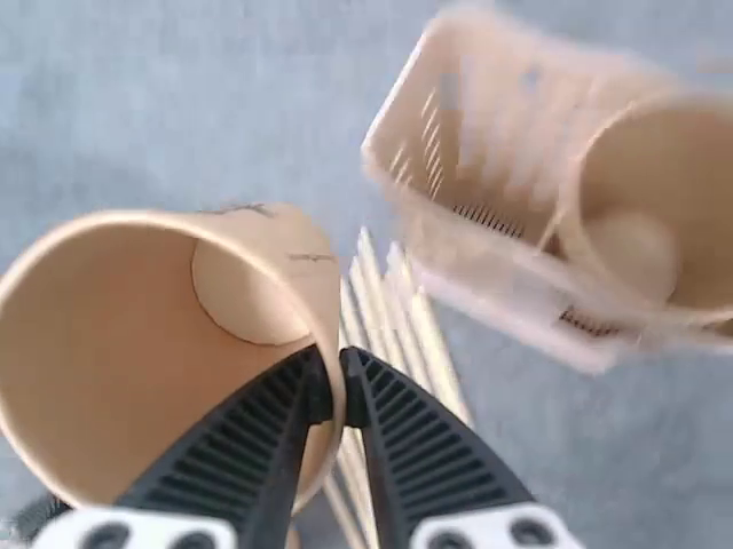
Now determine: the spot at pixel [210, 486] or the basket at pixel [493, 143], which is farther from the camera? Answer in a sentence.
It would be the basket at pixel [493, 143].
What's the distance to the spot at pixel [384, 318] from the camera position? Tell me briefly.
About 34.2 centimeters from the camera.
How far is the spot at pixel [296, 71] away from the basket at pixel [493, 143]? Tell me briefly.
~19.6 centimeters
